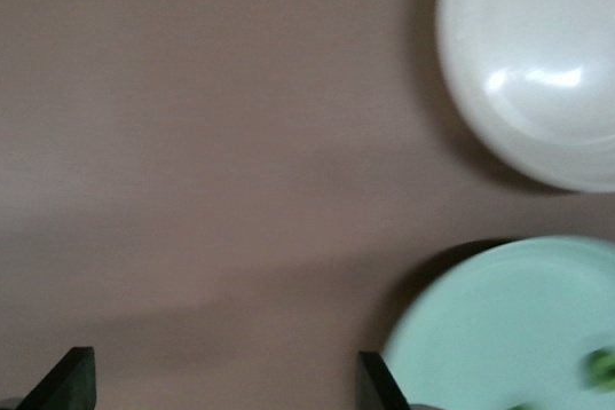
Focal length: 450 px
Measured only along the gripper's pointing direction, how far away from the fingertips is the green plate at x=496, y=347? In inches, please. A rough figure will do. -> about 5 inches
left/right distance from the fingertips to the green plate at x=496, y=347
In inches, please. A rough figure will do. -> 7 inches to the right
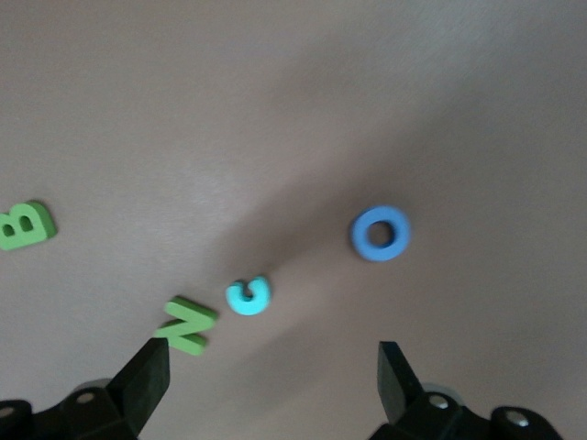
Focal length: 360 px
Measured only along the gripper's pointing direction, how far away from the fingertips is the small green letter at x=27, y=225? In inches, please. A rough figure will do. -> about 2 inches
left/right distance from the fingertips to the small green letter at x=27, y=225
In inches, please. A rough figure will do. -> 6 inches to the left
